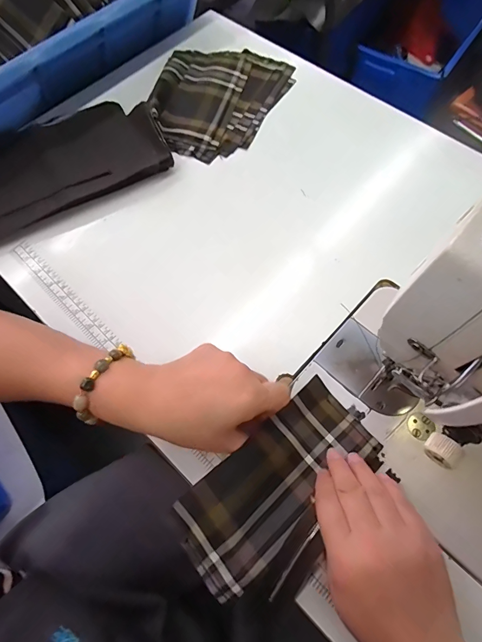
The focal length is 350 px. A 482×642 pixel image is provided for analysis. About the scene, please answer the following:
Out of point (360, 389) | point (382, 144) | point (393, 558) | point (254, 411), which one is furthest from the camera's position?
point (382, 144)

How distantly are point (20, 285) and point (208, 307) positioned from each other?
27.7 centimetres

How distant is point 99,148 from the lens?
462 mm

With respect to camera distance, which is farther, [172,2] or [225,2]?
[225,2]

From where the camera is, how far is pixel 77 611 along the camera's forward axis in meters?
0.27

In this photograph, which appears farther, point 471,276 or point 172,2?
point 172,2

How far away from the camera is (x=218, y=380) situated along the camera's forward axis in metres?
0.28

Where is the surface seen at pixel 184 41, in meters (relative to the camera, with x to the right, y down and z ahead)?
(-0.092, -0.454, 0.563)

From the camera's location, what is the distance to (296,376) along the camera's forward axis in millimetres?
351

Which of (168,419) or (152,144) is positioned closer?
(168,419)

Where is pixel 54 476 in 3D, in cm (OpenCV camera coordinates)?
(-34.8, 29.2, 64.9)

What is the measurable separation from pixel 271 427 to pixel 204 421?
0.07 meters

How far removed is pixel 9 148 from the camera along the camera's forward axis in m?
0.47

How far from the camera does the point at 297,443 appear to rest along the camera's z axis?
32.0cm

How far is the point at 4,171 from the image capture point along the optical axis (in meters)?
0.45

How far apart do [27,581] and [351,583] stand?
9.34 inches

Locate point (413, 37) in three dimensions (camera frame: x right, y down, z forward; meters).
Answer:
(0.555, -0.914, 1.114)

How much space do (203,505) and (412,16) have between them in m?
1.52

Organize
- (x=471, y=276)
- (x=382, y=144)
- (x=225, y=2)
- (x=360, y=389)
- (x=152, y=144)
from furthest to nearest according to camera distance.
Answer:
(x=225, y=2)
(x=382, y=144)
(x=152, y=144)
(x=360, y=389)
(x=471, y=276)

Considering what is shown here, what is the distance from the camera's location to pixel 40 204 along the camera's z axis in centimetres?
42.3

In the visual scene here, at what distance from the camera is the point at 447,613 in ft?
0.71

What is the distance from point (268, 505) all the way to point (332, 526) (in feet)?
0.21

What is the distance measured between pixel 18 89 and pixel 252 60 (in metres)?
0.33
